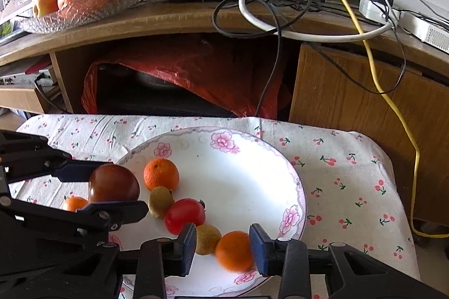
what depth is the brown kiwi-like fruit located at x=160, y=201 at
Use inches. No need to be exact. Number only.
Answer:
8
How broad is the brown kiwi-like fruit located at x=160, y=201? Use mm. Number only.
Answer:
20
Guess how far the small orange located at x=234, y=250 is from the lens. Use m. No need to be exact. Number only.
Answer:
0.17
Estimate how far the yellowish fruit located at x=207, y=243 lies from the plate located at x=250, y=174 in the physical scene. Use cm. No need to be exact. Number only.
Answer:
9
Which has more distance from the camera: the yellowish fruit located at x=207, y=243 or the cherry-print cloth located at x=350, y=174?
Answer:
cherry-print cloth
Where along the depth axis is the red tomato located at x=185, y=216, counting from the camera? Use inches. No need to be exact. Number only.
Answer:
8
